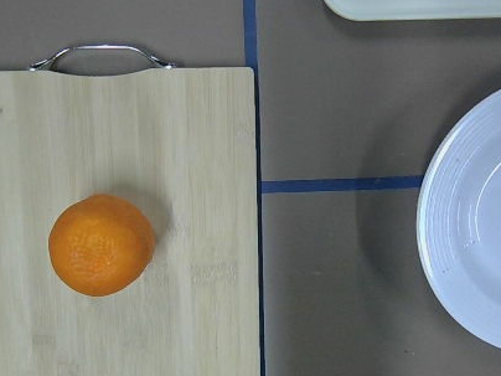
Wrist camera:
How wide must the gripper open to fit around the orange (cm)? Best guess: 7.4 centimeters.
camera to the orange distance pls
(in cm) It's roughly 40.1 centimeters from the lens.
